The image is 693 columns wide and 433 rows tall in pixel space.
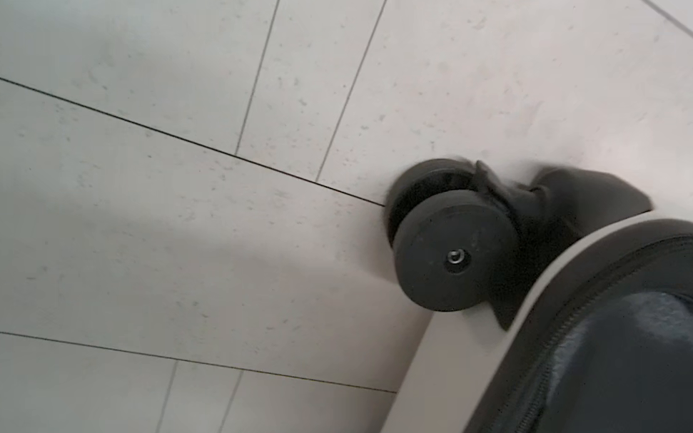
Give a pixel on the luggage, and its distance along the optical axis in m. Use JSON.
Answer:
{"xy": [429, 396], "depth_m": 0.272}

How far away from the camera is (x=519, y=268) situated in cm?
22.1

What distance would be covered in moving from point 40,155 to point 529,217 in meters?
0.213

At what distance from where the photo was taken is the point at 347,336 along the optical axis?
28.7cm

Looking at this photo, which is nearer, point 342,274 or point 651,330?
point 651,330

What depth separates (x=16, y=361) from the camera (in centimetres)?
27.6

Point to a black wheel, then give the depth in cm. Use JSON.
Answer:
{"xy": [451, 256], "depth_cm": 21.9}

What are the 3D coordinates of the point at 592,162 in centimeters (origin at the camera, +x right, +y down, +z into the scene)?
(13.3, -2.7, 24.1)

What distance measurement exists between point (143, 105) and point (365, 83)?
0.092 metres

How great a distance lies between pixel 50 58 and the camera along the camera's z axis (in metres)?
0.211

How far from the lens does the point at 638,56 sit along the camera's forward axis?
0.707ft

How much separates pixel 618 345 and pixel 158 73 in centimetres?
22.0

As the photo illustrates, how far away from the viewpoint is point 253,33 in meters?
0.208

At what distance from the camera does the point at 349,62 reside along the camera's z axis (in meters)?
0.214

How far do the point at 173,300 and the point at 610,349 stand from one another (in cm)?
21.6

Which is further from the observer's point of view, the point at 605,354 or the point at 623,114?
the point at 623,114

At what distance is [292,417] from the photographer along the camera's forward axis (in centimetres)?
31.7

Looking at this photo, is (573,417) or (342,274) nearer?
(573,417)

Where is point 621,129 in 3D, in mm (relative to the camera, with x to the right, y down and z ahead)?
(144, -43, 233)
